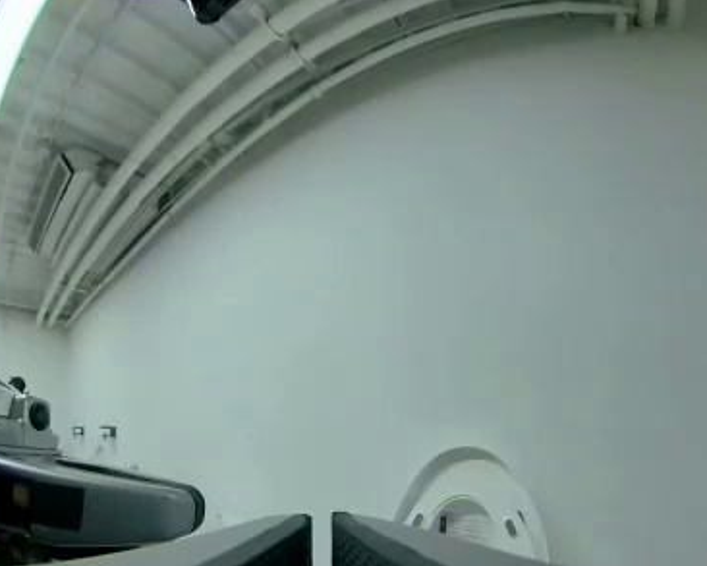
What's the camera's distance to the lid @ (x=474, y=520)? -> Approximately 561 mm.
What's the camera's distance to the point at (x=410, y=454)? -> Approximately 763 mm.
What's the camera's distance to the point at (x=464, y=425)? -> Approximately 735 mm.
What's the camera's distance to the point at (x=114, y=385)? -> Approximately 1837 mm.
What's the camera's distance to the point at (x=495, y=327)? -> Approximately 813 mm.
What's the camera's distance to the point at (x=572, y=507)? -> Approximately 521 mm.
